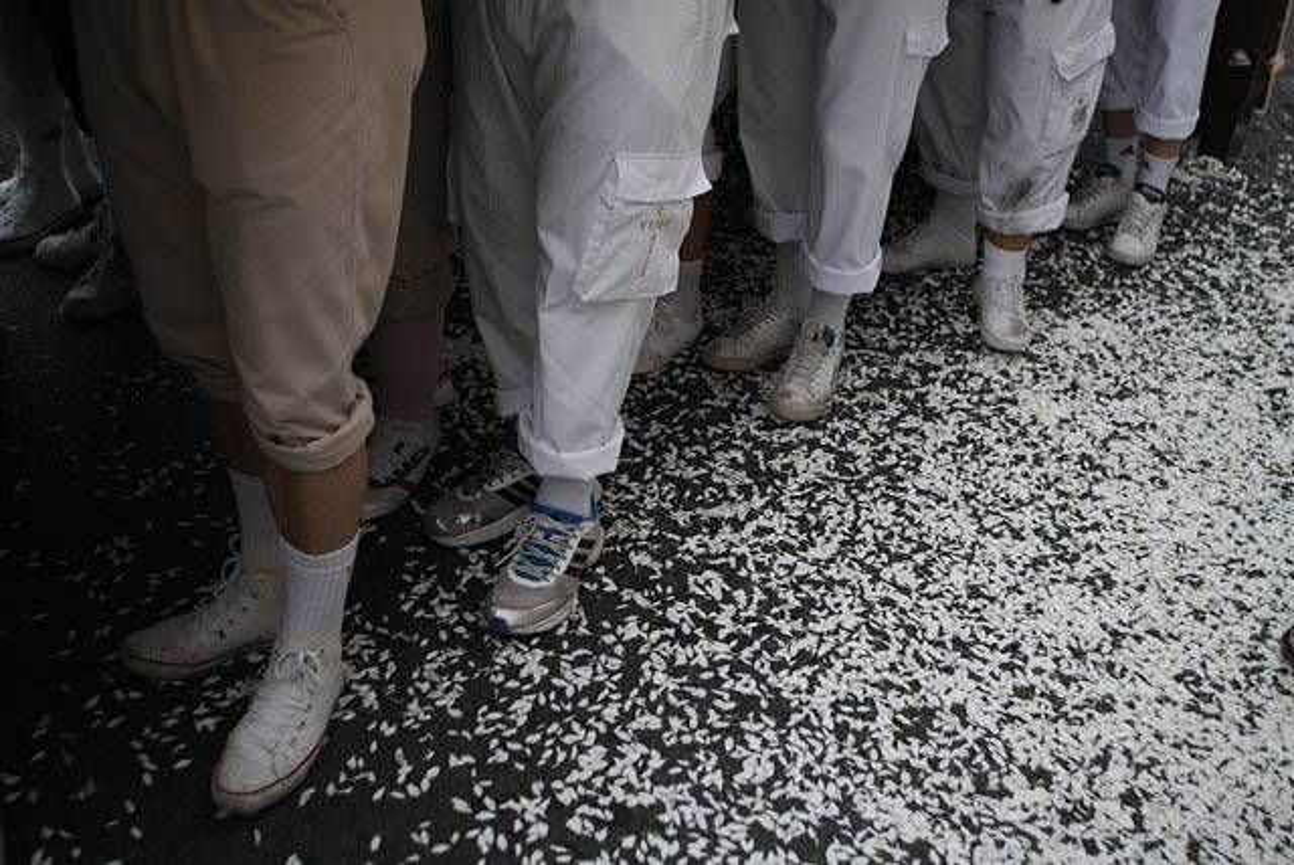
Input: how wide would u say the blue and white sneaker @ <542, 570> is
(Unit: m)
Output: 0.11
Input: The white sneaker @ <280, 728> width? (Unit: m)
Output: 0.10
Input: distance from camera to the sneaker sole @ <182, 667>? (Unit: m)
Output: 2.06
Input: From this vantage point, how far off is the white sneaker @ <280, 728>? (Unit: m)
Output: 1.96
